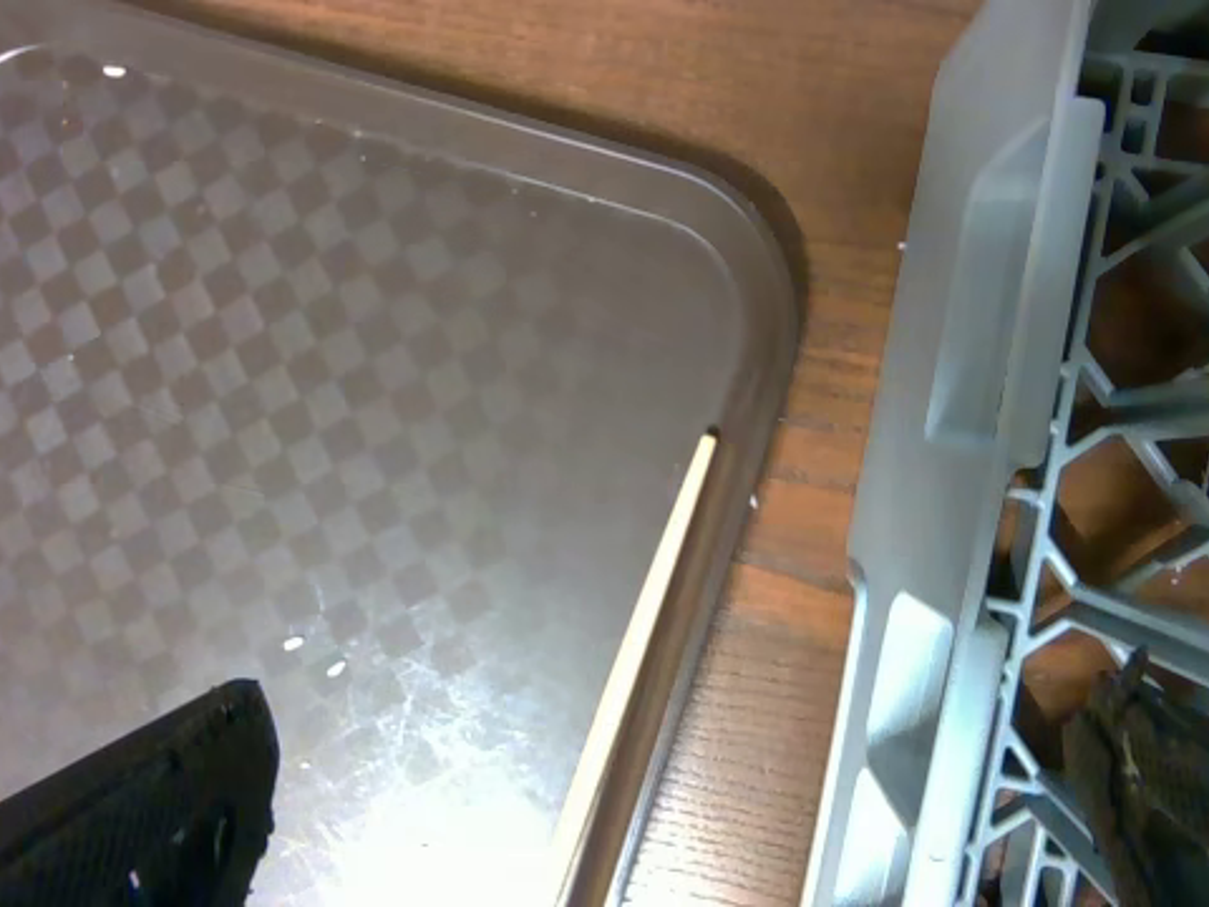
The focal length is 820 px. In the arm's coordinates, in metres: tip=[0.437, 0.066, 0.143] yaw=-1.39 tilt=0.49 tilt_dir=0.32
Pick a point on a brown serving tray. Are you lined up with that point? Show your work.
Brown serving tray: at (323, 331)
Where the gripper would land: (699, 596)
Offset right in the image ≈ -0.117 m
Offset up in the image ≈ 0.079 m
Image right, in the arm's axes = (cos(yaw), sin(yaw)) = (cos(-1.39), sin(-1.39)) = (0.180, -0.984)
Image up, in the arm's axes = (-sin(yaw), cos(yaw)) = (0.984, 0.180)
Move = offset right × image right + offset up × image up = -0.117 × (0.180, -0.984) + 0.079 × (0.984, 0.180) = (0.057, 0.129) m
New position = tip + move = (0.437, 0.066) + (0.057, 0.129) = (0.494, 0.195) m
Distance to move = √(0.057² + 0.129²) = 0.141 m
Lined up (within 0.02 m)? 0.141 ≥ 0.02, so no
